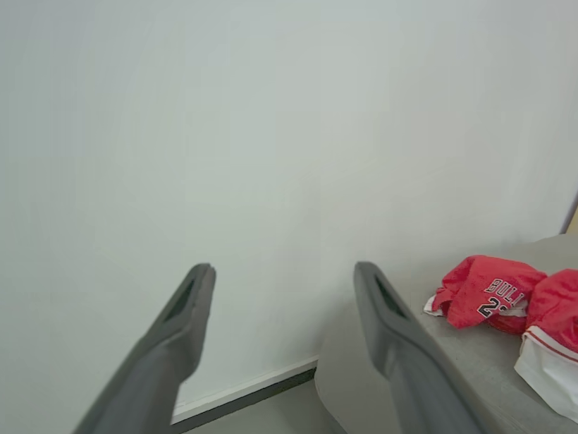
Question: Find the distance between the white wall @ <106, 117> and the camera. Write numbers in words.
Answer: Forty-two centimetres

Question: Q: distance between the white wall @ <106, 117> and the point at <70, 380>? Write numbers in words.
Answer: Forty centimetres

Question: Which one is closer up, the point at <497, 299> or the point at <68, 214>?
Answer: The point at <68, 214>

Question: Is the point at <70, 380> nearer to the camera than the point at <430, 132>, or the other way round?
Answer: The point at <70, 380>

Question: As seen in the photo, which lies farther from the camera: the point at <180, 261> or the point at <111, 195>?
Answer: The point at <180, 261>

